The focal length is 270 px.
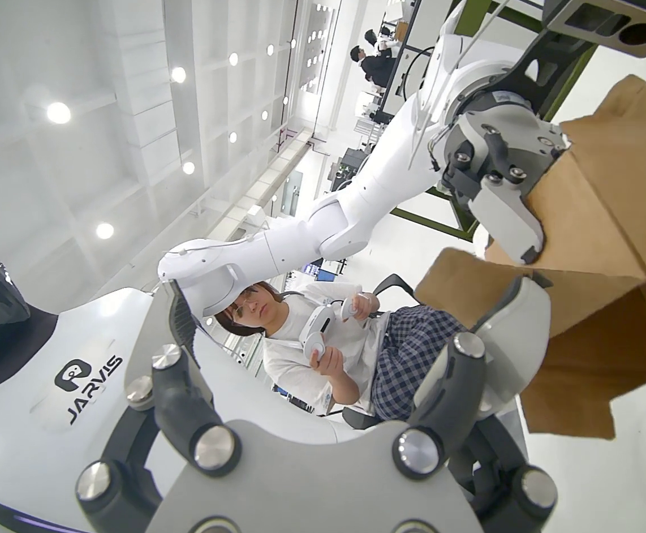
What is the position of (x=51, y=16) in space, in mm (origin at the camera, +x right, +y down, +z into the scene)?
(-2963, -2724, 2500)

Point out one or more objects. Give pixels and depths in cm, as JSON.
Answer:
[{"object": "carton", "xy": [607, 213], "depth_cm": 9.4}]

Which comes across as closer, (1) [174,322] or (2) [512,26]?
(1) [174,322]

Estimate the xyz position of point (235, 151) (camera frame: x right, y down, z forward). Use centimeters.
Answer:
(-189.4, -239.8, 561.7)

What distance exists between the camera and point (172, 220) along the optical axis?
4.817 m

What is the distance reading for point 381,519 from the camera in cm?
4.9

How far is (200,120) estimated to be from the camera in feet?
14.886

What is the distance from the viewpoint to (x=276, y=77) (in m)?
5.761

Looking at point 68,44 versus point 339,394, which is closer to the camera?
point 339,394

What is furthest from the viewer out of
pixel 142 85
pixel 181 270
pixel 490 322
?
pixel 142 85

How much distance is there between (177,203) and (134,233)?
2.929 ft

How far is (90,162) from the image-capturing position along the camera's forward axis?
3.512m

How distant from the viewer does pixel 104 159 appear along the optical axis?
3.659m

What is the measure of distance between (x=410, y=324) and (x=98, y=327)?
0.668 m

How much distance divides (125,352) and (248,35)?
6.229 metres

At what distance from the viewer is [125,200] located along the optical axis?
4.018m

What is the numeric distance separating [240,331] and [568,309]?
943 millimetres

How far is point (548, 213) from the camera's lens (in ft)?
0.414
